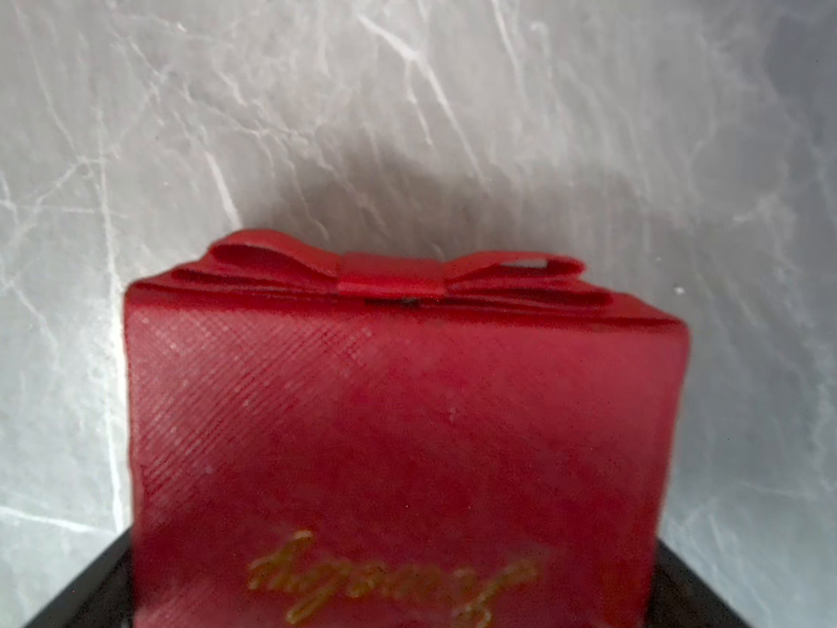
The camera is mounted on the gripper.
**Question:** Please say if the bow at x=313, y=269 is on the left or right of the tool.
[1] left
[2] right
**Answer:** 1

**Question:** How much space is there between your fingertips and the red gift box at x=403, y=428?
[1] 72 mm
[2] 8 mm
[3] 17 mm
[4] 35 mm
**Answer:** 4

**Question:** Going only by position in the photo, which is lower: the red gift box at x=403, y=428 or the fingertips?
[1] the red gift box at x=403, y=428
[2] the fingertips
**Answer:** 2

